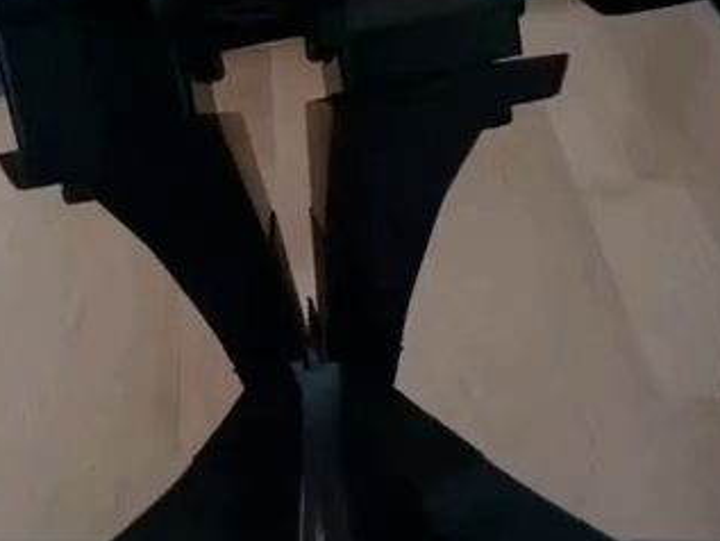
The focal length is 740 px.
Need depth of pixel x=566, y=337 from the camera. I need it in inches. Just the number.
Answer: 11.4
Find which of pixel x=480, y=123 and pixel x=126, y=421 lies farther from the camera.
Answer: pixel x=126, y=421
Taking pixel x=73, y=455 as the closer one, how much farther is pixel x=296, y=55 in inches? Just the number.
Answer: 5.4
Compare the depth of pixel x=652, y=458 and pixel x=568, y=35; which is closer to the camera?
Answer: pixel x=652, y=458
